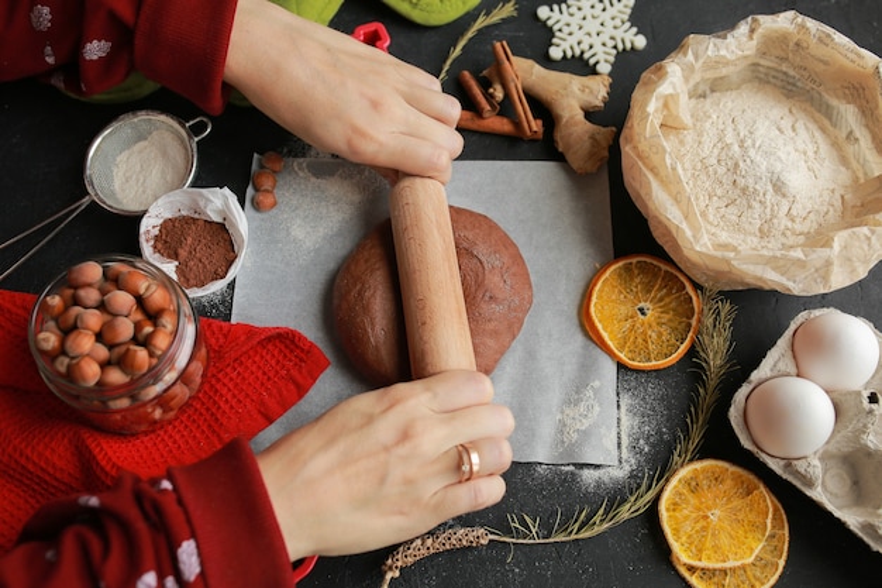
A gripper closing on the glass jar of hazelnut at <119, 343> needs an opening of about 8.4 cm.
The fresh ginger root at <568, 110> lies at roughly 73.2 cm from the camera.
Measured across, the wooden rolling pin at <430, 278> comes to 3.1 cm.
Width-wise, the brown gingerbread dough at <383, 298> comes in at 11.1 cm.
